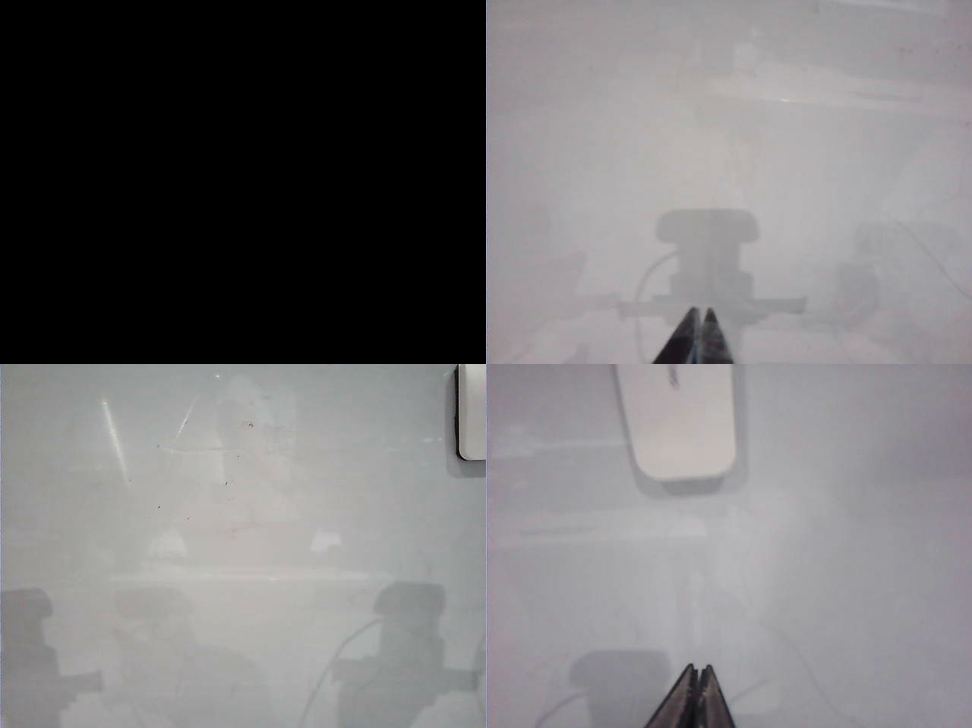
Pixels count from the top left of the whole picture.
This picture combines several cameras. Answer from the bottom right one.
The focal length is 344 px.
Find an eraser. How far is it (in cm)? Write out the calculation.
Location: (680, 421)
Opposite edges: (626, 424), (734, 418)
Span in pixels = √((734 − 626)² + (424 − 418)²) = 108 px
Real span ≈ 6.4 cm
Distance = focal length × real span / span in pixels = 344 × 6.4 / 108 = 20.4 cm
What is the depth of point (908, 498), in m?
0.25
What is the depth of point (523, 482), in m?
0.23
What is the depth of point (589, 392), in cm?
21.0
